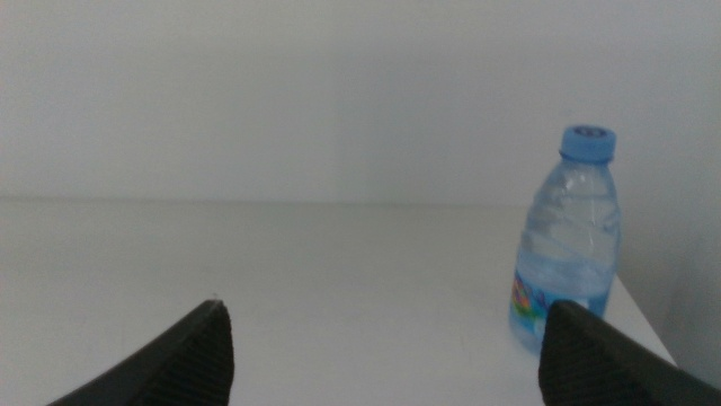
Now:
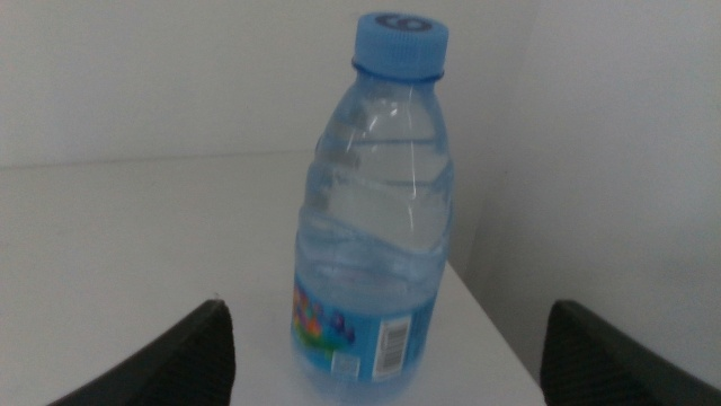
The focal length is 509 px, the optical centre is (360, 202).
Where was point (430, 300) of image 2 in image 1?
[603, 294]
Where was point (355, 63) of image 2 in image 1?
[560, 152]
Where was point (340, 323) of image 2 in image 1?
[542, 298]
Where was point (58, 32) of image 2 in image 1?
[374, 125]
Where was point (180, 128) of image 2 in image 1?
[435, 186]
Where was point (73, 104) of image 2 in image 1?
[375, 168]
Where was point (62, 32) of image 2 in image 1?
[377, 125]
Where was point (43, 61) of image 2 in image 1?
[363, 142]
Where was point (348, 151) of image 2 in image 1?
[554, 199]
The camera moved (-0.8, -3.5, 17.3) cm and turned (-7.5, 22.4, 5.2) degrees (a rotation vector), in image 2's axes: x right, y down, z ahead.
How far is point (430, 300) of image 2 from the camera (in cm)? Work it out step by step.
In image 1: (603, 294)
Lens distortion: small
With the camera's turn undone = (603, 294) rotated by (7.5, -22.4, -5.2) degrees = (390, 209)
Disparity in y = 209 − 300 = -91 px
Pixels from centre = 209 − 202 = 7 px
Depth = (focal length × move down − pixels from centre × move ahead) / disparity = (509 × (-3.5) − 7 × 17.3) / (-91) = (-1781.5 − 121.1) / (-91) = -1902.6 / (-91) = 20.9 cm
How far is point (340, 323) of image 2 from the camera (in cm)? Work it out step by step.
In image 1: (542, 298)
Lens distortion: small
With the camera's turn undone = (542, 298) rotated by (7.5, -22.4, -5.2) degrees = (339, 219)
Disparity in y = 219 − 323 = -104 px
Pixels from centre = 219 − 202 = 17 px
Depth = (focal length × move down − pixels from centre × move ahead) / disparity = (509 × (-3.5) − 17 × 17.3) / (-104) = (-1781.5 − 294.1) / (-104) = -2075.6 / (-104) = 20.0 cm
